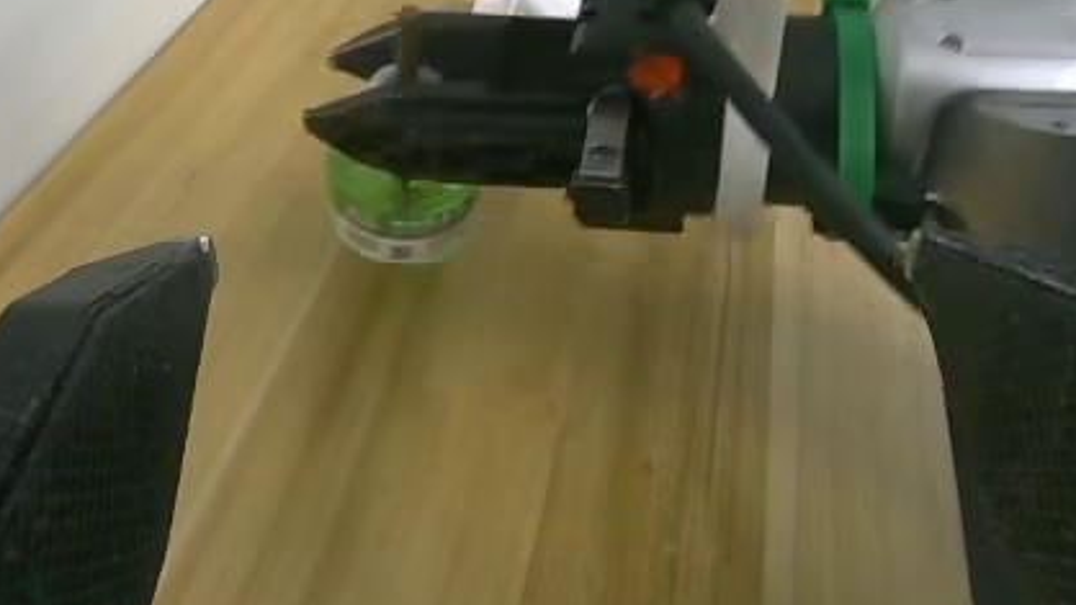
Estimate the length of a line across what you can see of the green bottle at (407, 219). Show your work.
Real size ≈ 4.0 cm
Edge pixels: (329, 199), (463, 234)
Size in pixels = √((463 − 329)² + (234 − 199)²) = 138 px
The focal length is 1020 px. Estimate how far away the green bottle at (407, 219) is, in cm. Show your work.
Depth = focal length × real size / size in pixels = 1020 × 4.0 / 138 = 29.6 cm
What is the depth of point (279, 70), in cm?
35.7
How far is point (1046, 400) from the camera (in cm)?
8.0
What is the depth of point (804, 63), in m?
0.23
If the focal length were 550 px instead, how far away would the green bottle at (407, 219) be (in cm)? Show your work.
Depth = focal length × real size / size in pixels = 550 × 4.0 / 138 = 15.9 cm
